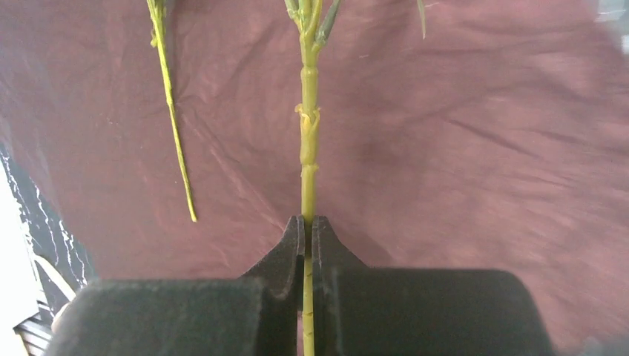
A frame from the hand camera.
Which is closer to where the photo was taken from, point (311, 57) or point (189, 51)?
point (311, 57)
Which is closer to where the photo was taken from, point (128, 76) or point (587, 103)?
point (587, 103)
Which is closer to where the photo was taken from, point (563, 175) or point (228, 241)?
point (563, 175)
